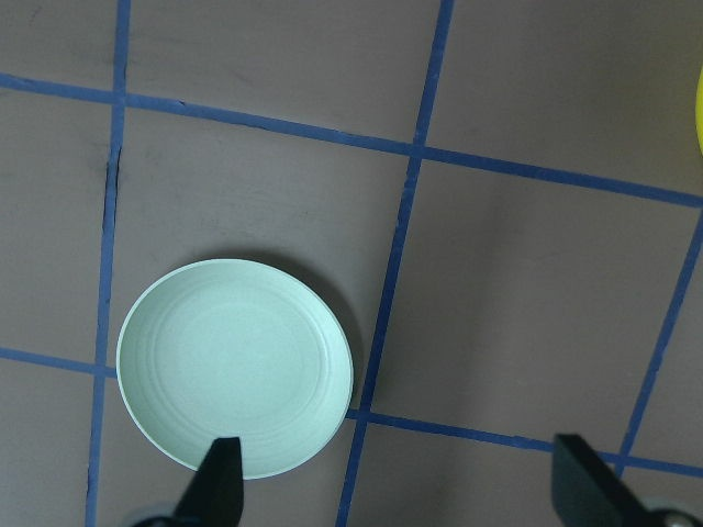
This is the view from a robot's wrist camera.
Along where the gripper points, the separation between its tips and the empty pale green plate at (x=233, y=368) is 28 centimeters.
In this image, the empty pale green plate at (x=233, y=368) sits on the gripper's left.
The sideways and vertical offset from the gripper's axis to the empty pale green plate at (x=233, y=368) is 12 centimeters to the left and 6 centimeters down.
